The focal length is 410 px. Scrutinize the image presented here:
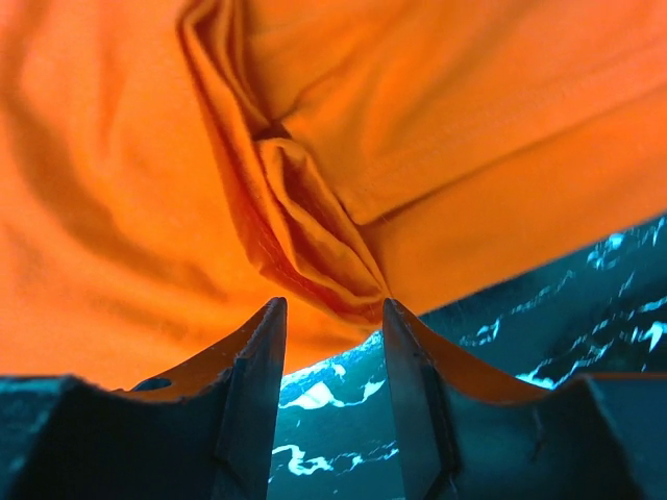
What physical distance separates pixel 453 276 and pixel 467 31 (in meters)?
0.097

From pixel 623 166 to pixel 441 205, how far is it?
7.7 centimetres

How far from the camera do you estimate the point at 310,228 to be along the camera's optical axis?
0.511 feet

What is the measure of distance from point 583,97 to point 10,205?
226 mm

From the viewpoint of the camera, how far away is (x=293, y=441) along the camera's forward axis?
0.218 m

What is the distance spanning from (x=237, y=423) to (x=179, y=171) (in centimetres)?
11.5

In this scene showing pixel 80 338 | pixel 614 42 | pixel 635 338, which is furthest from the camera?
pixel 635 338

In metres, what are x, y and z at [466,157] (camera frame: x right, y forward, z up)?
(0.051, 0.162, 0.038)

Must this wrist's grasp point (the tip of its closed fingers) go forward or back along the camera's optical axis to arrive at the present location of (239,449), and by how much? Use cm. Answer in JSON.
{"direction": "back", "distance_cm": 6.8}

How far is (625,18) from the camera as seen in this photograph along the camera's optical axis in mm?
148

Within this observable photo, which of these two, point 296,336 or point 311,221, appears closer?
point 311,221

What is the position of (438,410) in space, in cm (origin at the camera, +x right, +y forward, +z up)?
(1.8, 7.2, -2.8)

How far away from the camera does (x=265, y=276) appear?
0.160 meters

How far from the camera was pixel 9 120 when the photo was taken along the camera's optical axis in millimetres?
156

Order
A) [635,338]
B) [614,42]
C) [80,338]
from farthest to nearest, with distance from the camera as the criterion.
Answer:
[635,338]
[80,338]
[614,42]

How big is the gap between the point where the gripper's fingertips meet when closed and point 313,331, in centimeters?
3.6

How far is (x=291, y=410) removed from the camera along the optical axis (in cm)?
21.3

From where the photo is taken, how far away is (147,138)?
15.3 centimetres

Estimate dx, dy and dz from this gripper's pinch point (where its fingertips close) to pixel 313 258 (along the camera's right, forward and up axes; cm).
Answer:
(-0.8, 1.7, 1.8)

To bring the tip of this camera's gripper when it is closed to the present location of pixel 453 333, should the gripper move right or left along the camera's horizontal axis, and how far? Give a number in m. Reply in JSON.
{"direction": "right", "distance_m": 0.060}

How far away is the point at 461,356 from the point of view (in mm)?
91

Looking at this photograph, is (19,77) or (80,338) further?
(80,338)

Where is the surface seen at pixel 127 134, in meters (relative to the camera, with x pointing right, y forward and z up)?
(-0.080, 0.154, 0.045)

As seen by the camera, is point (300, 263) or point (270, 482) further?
point (270, 482)

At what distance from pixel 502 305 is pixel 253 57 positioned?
158 mm

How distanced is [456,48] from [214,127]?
0.308ft

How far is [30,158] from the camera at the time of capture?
0.158 metres
